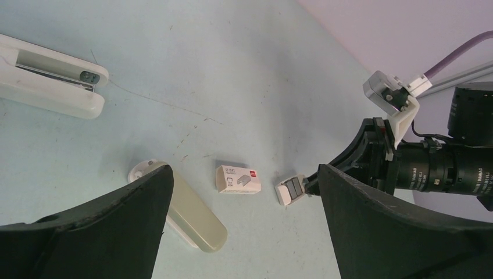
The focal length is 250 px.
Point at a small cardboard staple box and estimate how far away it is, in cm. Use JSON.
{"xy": [236, 179], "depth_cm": 29.7}
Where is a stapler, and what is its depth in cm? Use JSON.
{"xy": [48, 79], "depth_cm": 19.2}
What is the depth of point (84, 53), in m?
0.24
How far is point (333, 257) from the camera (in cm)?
41.5
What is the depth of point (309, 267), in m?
0.37
